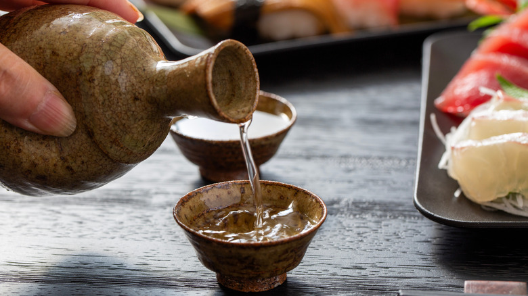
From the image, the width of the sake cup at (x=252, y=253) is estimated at 5.2cm.
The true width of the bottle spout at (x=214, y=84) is 3.4cm.
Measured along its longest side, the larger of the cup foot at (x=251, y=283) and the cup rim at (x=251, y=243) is the cup rim.
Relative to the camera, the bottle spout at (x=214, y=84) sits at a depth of 36.2cm.
